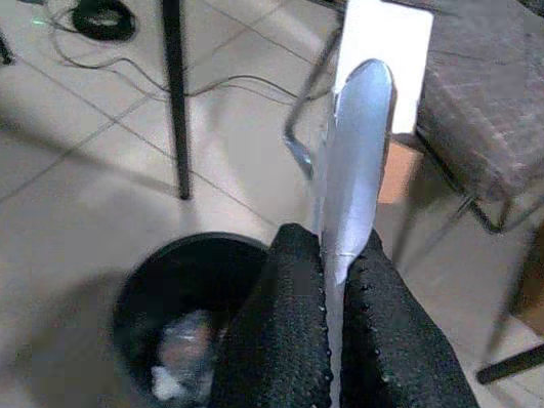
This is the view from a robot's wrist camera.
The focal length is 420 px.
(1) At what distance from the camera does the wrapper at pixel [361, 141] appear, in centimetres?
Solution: 7.5 centimetres
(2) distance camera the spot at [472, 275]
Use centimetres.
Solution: 89.0 centimetres
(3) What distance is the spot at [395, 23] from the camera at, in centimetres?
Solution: 9.0 centimetres
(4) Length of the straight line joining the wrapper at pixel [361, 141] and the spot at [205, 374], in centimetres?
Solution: 67.2 centimetres
